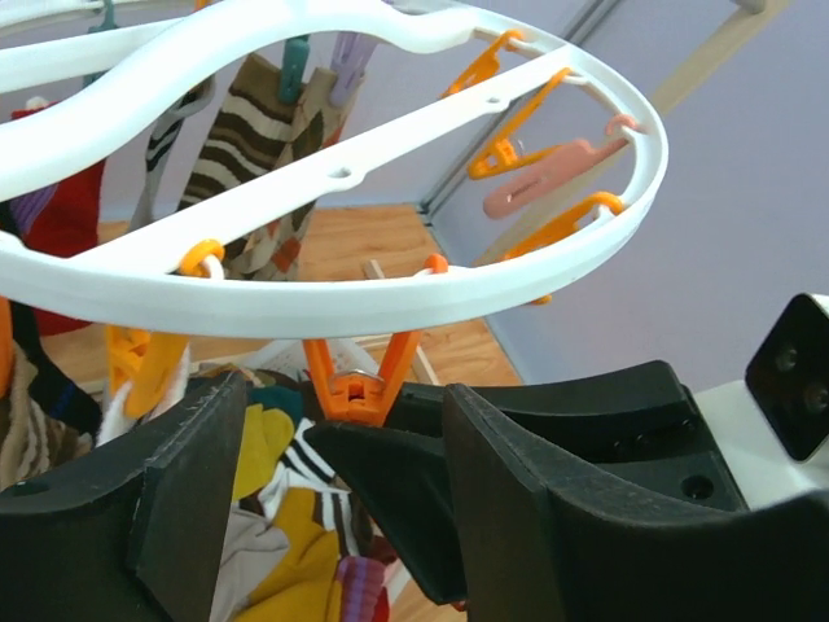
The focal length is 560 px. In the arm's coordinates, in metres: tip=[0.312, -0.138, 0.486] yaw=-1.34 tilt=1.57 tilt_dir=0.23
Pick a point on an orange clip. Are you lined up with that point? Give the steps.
Orange clip: pixel (355, 394)
Spot straight below the gripper: (341, 386)
Offset right in the picture: about 0.016 m
Offset up in the picture: about 0.015 m
Picture right, in the arm's axes = (cos(yaw), sin(yaw)) = (cos(-1.34), sin(-1.34)) = (0.229, -0.973)
Picture up, in the arm's axes = (-sin(yaw), cos(yaw)) = (0.973, 0.229)
Move = offset right * picture right + offset up * picture up = 0.016 * (0.229, -0.973) + 0.015 * (0.973, 0.229) = (0.018, -0.012) m
Target = tip + move = (0.312, -0.138) + (0.018, -0.012) = (0.330, -0.150) m
Distance to move = sqrt(0.018^2 + (-0.012)^2) = 0.022 m
Lined up (within 0.02 m)? 0.022 >= 0.02, so no
